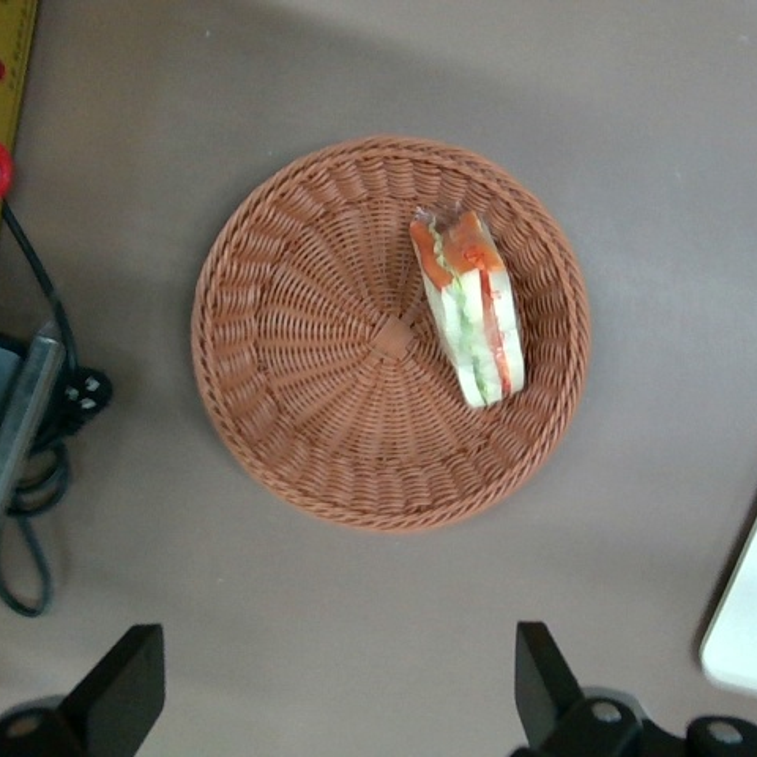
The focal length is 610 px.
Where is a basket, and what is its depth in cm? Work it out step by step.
Pixel: (313, 379)
Edge pixels: (191, 334), (589, 334)
Size in pixels = 589 − 191 = 398 px
Actual size ≈ 29.2 cm
Depth = focal length × actual size / size in pixels = 610 × 29.2 / 398 = 44.8 cm
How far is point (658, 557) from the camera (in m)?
0.553
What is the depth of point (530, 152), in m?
0.479
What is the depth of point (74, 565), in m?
0.521
